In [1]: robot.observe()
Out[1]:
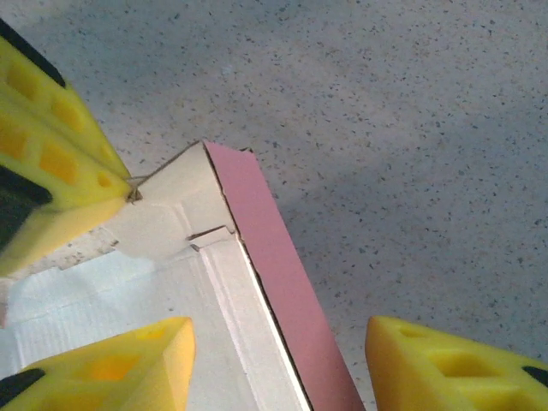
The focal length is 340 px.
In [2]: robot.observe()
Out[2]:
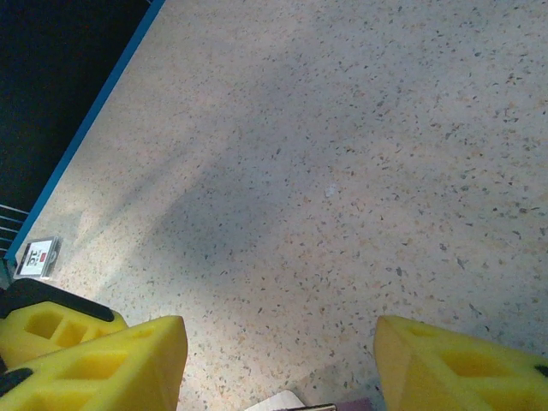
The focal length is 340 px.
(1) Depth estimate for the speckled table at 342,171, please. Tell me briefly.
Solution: Roughly 0.231 metres.
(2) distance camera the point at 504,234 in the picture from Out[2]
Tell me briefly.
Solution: Maybe 0.165 metres.
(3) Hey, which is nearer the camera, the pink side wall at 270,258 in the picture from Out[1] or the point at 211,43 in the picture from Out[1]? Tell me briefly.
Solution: The pink side wall at 270,258 in the picture from Out[1], I think.
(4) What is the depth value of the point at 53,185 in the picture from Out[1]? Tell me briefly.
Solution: About 0.077 metres from the camera.
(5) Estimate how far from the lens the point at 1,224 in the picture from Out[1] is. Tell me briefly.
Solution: Around 0.070 metres.
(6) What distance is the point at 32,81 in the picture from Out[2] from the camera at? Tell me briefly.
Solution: Somewhere near 0.527 metres.
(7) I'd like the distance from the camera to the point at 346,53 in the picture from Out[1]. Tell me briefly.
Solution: Depth: 0.263 metres.
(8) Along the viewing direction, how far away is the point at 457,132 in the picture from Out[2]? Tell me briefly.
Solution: Estimated at 0.196 metres.
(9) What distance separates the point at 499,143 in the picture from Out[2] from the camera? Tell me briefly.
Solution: 0.181 metres.
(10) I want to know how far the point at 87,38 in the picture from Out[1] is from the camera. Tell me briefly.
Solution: Estimated at 0.263 metres.
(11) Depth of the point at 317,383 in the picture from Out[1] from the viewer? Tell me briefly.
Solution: It's about 0.081 metres away.
